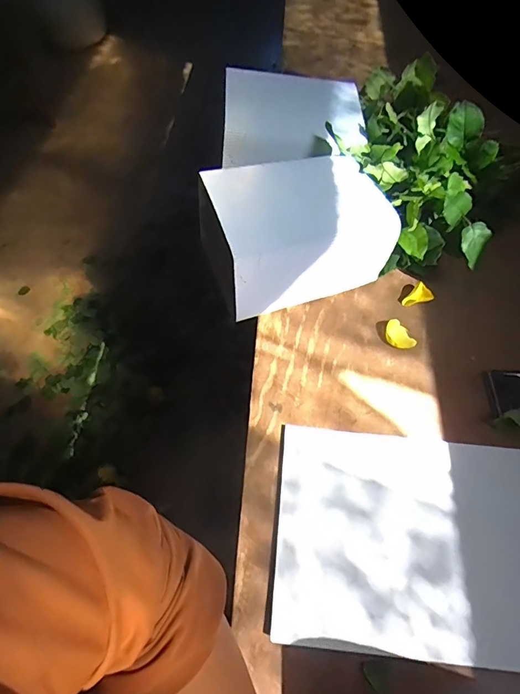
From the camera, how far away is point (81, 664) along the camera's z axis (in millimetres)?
192

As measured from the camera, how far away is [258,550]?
44.0 centimetres

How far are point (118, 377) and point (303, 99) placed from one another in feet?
3.517

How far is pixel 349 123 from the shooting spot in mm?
623

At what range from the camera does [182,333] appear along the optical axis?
148.0cm

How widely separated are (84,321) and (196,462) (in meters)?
0.679

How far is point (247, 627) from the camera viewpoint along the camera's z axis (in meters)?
0.400

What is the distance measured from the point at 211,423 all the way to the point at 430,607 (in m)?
1.050

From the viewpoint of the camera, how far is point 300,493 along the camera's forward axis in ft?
1.508

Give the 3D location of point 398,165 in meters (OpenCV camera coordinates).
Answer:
(0.193, -0.252, 0.593)

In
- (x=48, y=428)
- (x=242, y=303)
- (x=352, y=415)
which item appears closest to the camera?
(x=352, y=415)

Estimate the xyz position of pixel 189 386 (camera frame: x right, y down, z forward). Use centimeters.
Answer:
(-23.7, 13.1, 143.1)

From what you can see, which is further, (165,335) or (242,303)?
(165,335)

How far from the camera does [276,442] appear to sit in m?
0.496

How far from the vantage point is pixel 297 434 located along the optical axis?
0.493m

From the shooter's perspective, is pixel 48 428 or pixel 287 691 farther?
pixel 48 428

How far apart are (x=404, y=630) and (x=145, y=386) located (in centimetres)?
116.3

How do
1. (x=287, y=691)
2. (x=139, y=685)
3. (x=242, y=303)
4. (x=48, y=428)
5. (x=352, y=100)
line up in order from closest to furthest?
(x=139, y=685) → (x=287, y=691) → (x=242, y=303) → (x=352, y=100) → (x=48, y=428)

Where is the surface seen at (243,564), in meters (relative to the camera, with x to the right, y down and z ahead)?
(-0.016, 0.220, 0.430)

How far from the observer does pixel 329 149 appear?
606 millimetres

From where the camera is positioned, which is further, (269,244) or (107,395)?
(107,395)

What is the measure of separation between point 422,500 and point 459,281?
1.061ft

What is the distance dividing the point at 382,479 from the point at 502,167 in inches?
19.81
